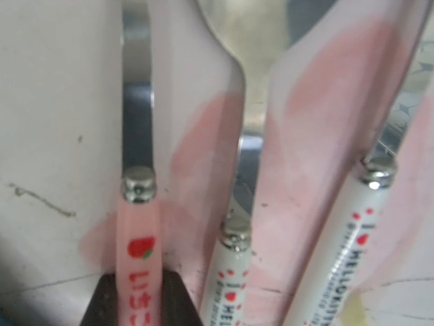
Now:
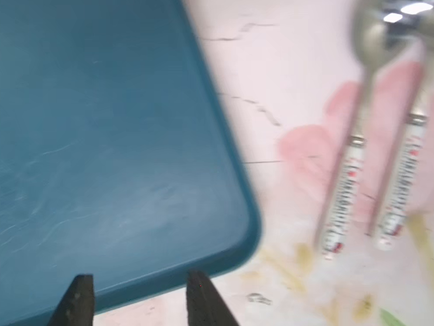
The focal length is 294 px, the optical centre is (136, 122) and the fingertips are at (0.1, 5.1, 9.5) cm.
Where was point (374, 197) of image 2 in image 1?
[283, 291]
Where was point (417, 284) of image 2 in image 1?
out of view
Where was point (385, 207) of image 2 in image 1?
[303, 322]
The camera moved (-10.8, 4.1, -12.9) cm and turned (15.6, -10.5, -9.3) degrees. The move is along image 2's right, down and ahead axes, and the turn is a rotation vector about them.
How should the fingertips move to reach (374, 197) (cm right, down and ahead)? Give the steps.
In image 1: (283, 291)
Lens distortion: small
With the camera's turn undone = (283, 291) rotated by (-15.6, 10.5, 9.3) degrees = (361, 497)
Disparity in y = 497 − 197 = 300 px
Pixels from centre = 497 − 122 = 375 px
Depth = (focal length × move down − pixels from centre × move ahead) ÷ disparity = (294 × 4.1 − 375 × (-12.9)) ÷ 300 = (1205.4 − (-4837.5)) ÷ 300 = 6042.9 ÷ 300 = 20.1 cm
Right of the camera ≈ 16.3 cm
Down from the camera ≈ 4.8 cm
From the fingertips = (right, down, depth) − fingertips = (16.3, 4.8, 20.1) − (0.1, 5.1, 9.5) = (16.2, -0.3, 10.6) cm
Would closing now pinch that exact spot? no
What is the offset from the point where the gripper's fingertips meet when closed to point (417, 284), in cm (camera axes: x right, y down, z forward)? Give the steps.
In image 1: out of view, so can't triangulate
Estimated depth ≈ 21.1 cm
Right of the camera ≈ 20.3 cm
Down from the camera ≈ 10.9 cm
From the fingertips = (right, down, depth) − fingertips = (20.3, 10.9, 21.1) − (0.1, 5.1, 9.5) = (20.2, 5.8, 11.6) cm
Would closing now pinch that exact spot? no
